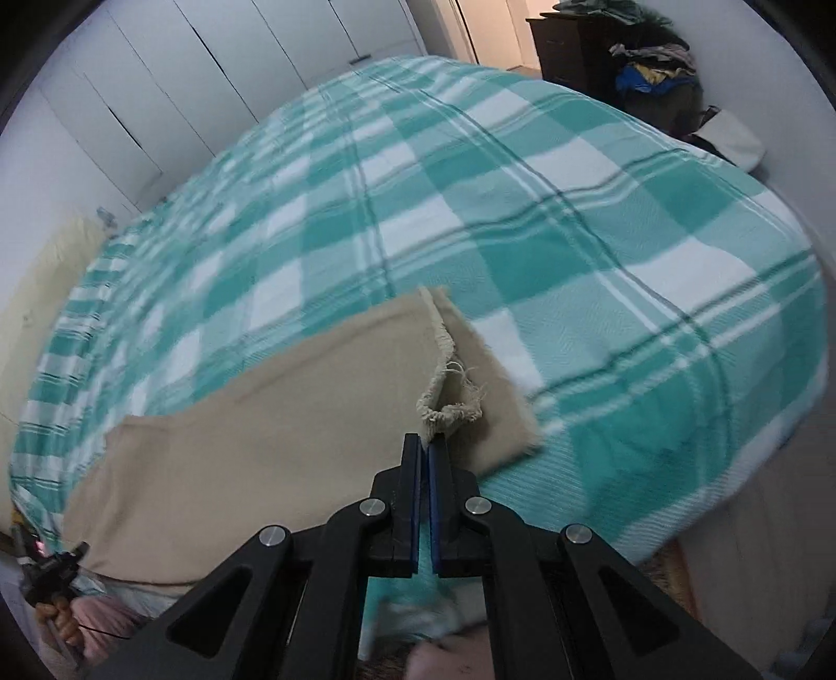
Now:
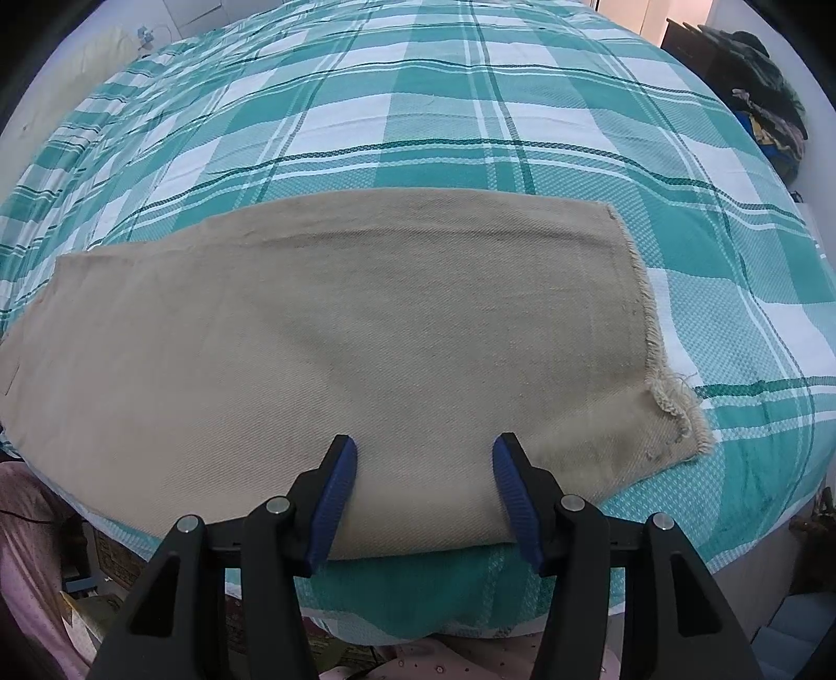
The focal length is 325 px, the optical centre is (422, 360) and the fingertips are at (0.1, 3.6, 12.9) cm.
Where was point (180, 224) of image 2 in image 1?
[196, 399]
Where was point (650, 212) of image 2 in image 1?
[492, 264]
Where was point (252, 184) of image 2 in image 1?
[234, 361]
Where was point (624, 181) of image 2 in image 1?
[467, 250]
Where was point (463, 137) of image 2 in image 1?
[348, 280]
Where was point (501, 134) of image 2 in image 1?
[373, 262]
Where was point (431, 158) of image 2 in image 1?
[331, 307]
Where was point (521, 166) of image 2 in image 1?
[387, 286]
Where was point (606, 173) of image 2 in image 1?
[452, 252]
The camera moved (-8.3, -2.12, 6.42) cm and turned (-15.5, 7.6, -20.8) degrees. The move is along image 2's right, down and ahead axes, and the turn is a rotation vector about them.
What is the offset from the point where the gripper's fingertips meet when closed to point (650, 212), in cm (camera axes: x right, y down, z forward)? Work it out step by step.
In image 1: (492, 264)
Lens distortion: too large to triangulate
Depth: about 14.6 cm
Right of the camera: about 13.8 cm
Down from the camera: about -9.0 cm
Offset = (right, down, depth) - fingertips = (13.8, -9.0, 14.6) - (0.1, 3.6, 12.9) = (13.7, -12.6, 1.7) cm
Is that point where the fingertips would close? no
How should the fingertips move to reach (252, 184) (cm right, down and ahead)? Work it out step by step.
In image 1: (234, 361)
Lens distortion: large, but it mostly cancels out here
Corrected for the turn = (234, 361) rotated by (15.5, -7.6, 20.8) degrees = (187, 180)
Parallax in x = 187 - 252 = -65 px
Pixels from centre = 187 - 422 = -235 px
Depth = (focal length * move right - pixels from centre * move ahead) / parallax = (325 * (-8.3) - (-235) * 6.42) / (-65) = (-2697.5 - (-1508.7)) / (-65) = -1188.8 / (-65) = 18.3 cm
Right of the camera: about -12.1 cm
Down from the camera: about -12.5 cm
Offset = (right, down, depth) - fingertips = (-12.1, -12.5, 18.3) - (0.1, 3.6, 12.9) = (-12.2, -16.1, 5.4) cm
Is that point where the fingertips would close? no
